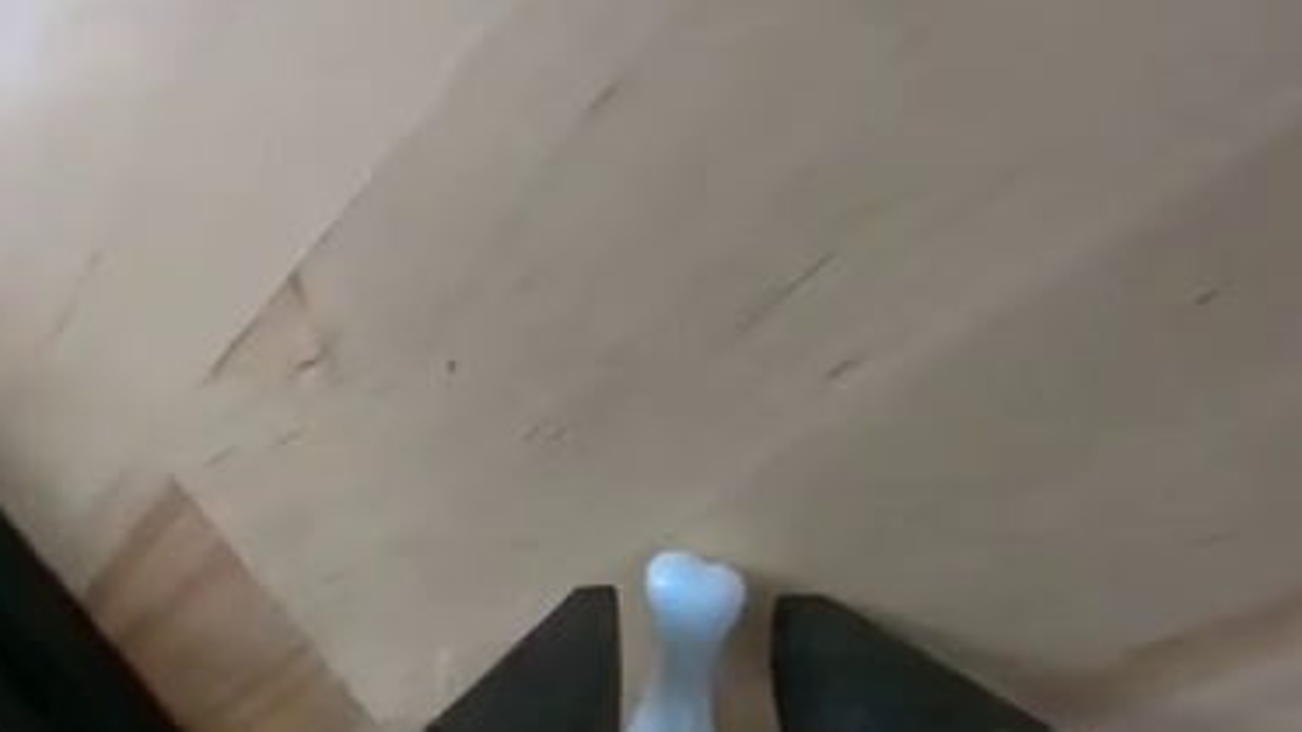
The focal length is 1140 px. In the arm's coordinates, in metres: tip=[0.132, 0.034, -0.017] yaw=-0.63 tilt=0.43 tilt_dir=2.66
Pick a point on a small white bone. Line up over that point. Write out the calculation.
Small white bone: pixel (677, 667)
Where the gripper would land: (710, 639)
Error right in the picture ≈ -0.003 m
Error up in the picture ≈ -0.005 m
Picture right, in the arm's axes = (cos(yaw), sin(yaw)) = (cos(-0.63), sin(-0.63)) = (0.808, -0.589)
Picture up, in the arm's axes = (-sin(yaw), cos(yaw)) = (0.589, 0.808)
Move = error right × picture right + error up × picture up = -0.003 × (0.808, -0.589) + (-0.005) × (0.589, 0.808) = (-0.005, -0.002) m
New position = tip + move = (0.132, 0.034) + (-0.005, -0.002) = (0.127, 0.032) m
Length of the move = √((-0.005)² + (-0.002)²) = 0.005 m
Lined up to begin with (within 0.02 m)? 0.005 < 0.02, so yes
